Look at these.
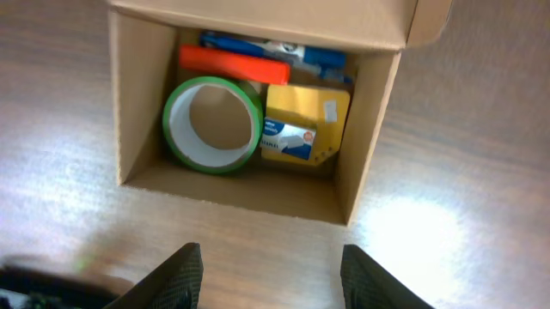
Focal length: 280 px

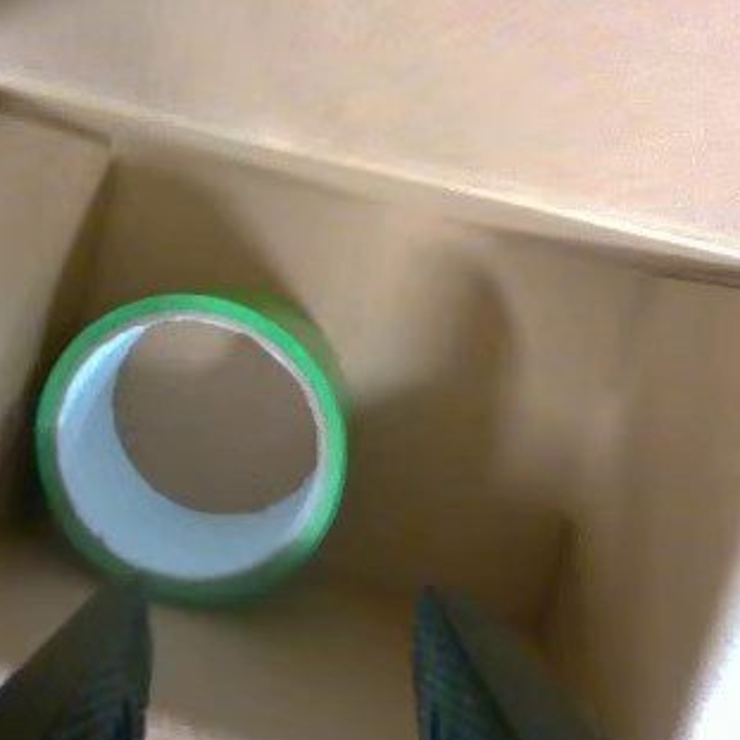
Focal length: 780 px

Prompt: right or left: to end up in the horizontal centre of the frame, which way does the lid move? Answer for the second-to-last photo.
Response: Left

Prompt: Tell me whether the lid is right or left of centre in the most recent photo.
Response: Right

